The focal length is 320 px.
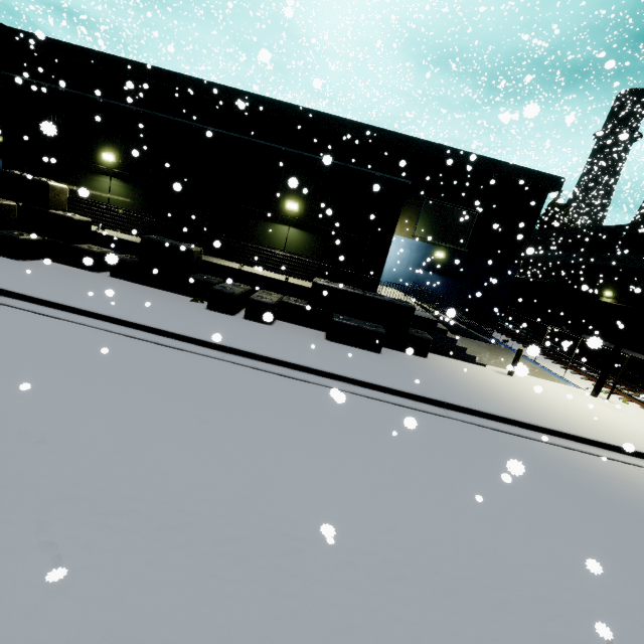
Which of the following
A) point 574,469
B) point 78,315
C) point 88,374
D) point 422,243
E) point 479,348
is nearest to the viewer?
point 88,374

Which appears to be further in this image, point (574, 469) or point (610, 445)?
point (610, 445)

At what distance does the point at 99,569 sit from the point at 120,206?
15107 millimetres

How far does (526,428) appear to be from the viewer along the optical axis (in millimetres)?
8727

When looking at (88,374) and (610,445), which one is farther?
(610,445)

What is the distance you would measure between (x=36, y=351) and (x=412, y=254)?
20421 mm

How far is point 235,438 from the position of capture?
5.43 meters

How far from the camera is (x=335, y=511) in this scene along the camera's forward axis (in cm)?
445

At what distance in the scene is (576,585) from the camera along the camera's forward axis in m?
4.30

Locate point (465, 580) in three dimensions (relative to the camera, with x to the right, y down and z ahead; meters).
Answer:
(1.76, 3.17, 3.96)

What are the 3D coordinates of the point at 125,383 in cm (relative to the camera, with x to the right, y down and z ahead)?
(-375, 118, 613)

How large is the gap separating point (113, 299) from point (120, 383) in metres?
4.85

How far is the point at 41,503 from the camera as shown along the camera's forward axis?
3535mm

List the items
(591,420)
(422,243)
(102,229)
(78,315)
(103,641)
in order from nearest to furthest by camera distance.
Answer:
(103,641), (78,315), (591,420), (102,229), (422,243)

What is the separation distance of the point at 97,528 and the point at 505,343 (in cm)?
2353

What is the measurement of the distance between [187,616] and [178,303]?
9587 millimetres

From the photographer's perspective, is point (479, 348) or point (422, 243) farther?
point (422, 243)

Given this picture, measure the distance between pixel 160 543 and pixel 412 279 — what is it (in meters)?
21.4

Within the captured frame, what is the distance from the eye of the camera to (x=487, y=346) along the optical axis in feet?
61.4

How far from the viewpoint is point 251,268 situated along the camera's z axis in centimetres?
1394

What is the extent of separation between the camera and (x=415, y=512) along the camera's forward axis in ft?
15.8

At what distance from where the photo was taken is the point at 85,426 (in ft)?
15.8

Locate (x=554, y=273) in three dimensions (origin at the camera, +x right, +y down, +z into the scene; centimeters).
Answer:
(2476, -519, 3422)
